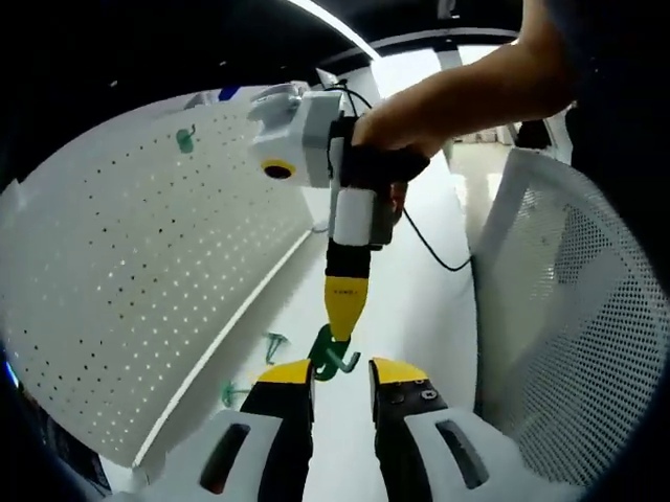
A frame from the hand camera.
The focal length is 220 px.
* **camera depth of pixel <292, 315> (inches):** 13.0
* **distance from camera to pixel <521, 268> (inches):** 6.5
* **pixel <309, 382> ↔ pixel <322, 222> distance (inches):** 20.8
* **closest between pixel <372, 228> and pixel <378, 68>:** pixel <372, 228>
